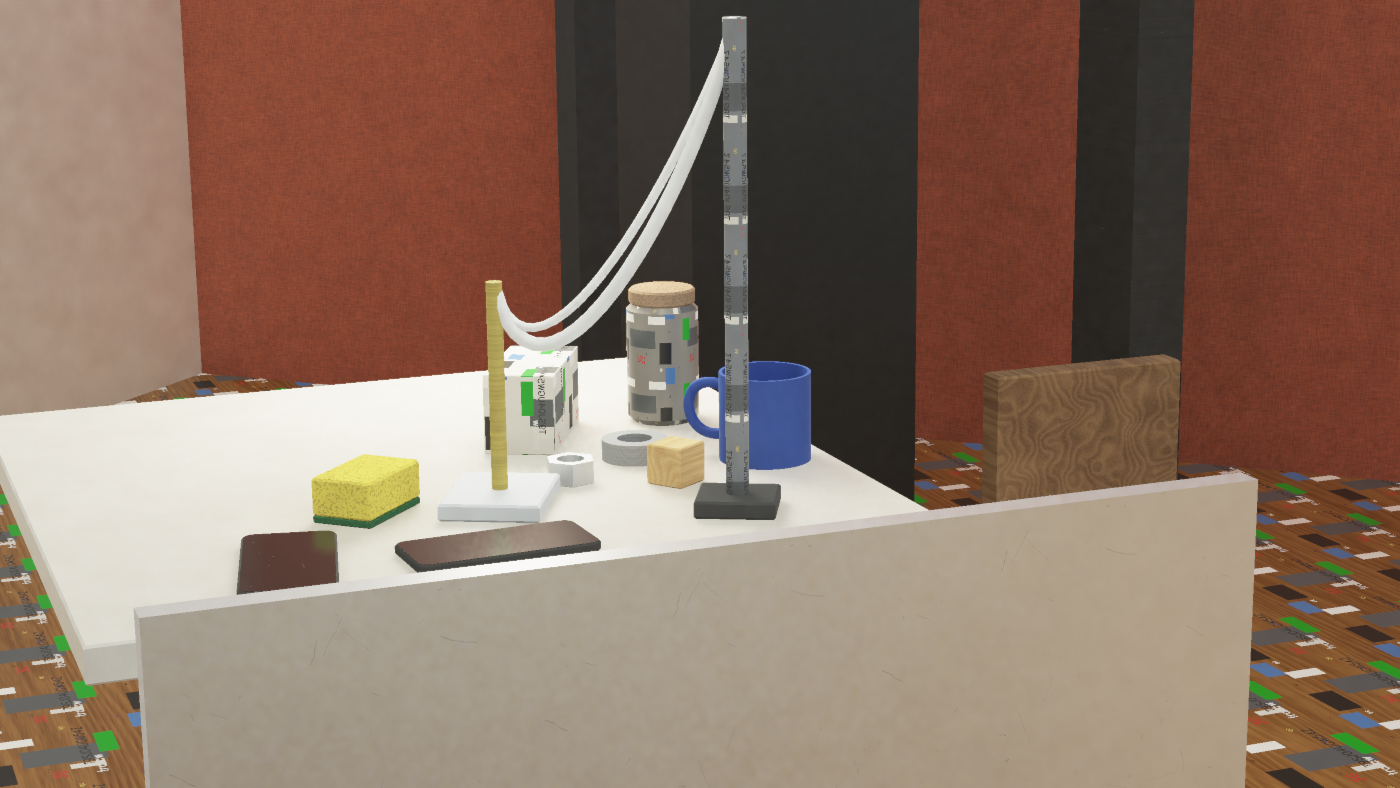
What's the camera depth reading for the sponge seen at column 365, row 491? 1.98 meters.
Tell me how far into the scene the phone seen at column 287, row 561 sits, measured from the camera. 1.88 meters.
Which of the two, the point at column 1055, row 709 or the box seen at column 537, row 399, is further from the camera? The box seen at column 537, row 399.
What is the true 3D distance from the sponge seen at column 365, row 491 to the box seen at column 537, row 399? 0.27 meters.
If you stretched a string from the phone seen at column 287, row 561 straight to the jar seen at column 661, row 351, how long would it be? 0.53 meters.
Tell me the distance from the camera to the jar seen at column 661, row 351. 2.30 meters.
